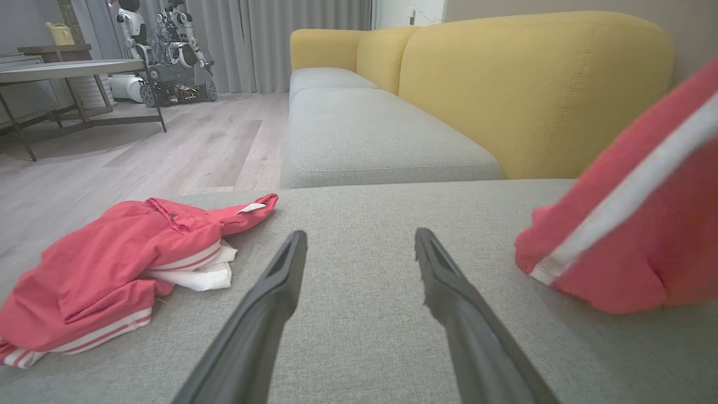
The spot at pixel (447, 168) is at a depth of 66.3 cm.
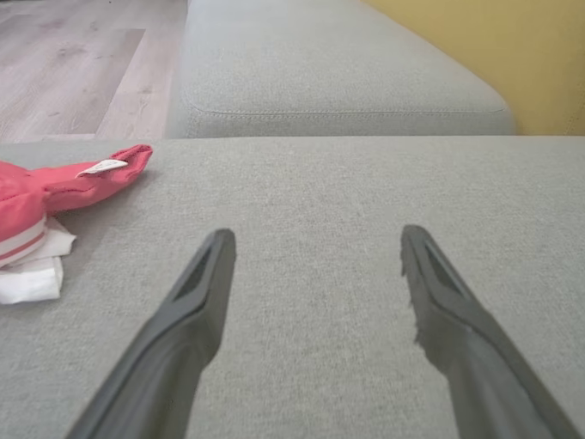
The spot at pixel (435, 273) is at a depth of 8.6 cm.
